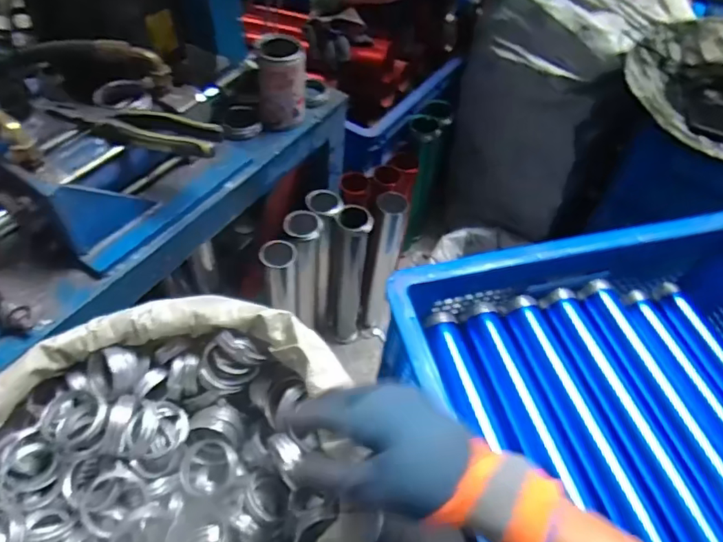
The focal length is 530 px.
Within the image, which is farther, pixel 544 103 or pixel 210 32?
pixel 544 103

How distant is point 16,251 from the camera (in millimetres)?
564

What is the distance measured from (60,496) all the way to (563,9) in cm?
103.4

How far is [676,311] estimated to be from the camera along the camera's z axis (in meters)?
0.775

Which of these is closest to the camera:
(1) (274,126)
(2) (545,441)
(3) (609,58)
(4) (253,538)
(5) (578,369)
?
(4) (253,538)

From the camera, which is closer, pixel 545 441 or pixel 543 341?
pixel 545 441

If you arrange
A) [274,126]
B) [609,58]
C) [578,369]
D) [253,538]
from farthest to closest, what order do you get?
[609,58]
[274,126]
[578,369]
[253,538]

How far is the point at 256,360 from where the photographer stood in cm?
52.9

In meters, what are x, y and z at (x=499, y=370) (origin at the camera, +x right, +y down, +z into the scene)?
(0.169, 0.122, 0.649)

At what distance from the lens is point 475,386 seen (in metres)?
0.631

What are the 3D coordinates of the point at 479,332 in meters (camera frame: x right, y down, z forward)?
(0.151, 0.079, 0.679)

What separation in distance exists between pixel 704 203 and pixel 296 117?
0.691 m

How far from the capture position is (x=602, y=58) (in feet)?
2.972

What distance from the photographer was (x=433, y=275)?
61.1 cm

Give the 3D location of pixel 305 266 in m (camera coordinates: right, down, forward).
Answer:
(-0.094, -0.007, 0.885)

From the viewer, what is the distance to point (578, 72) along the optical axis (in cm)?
93.8

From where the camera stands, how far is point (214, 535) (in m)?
0.488

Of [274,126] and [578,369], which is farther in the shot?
[274,126]

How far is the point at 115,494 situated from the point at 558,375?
50.8 cm

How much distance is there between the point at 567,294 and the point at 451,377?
8.14 inches

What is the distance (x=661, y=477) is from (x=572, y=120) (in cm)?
66.5

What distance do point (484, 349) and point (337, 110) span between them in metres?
0.415

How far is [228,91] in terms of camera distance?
701 mm
